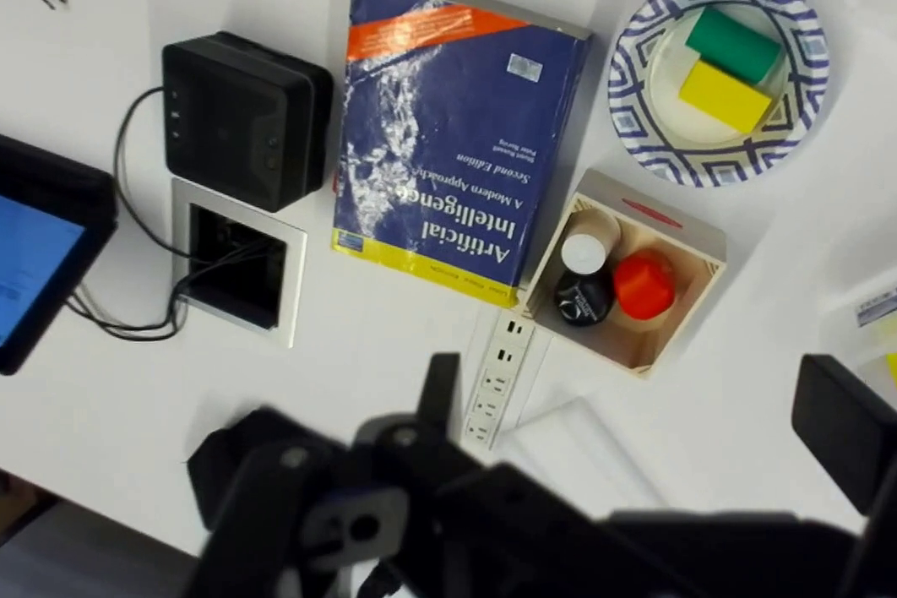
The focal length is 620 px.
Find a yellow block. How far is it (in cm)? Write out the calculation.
Pixel: (725, 95)
Edge pixels: (687, 76), (760, 119)
Apparent size = sqrt((760 - 687)^2 + (119 - 76)^2) = 85 px
Actual size: about 6.2 cm
Distance = focal length * actual size / apparent size = 620 * 6.2 / 85 = 45.2 cm
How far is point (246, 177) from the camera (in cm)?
54.7
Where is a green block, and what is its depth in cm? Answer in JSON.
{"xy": [735, 45], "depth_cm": 44.1}
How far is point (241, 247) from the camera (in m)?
0.684
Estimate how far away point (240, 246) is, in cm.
68.4
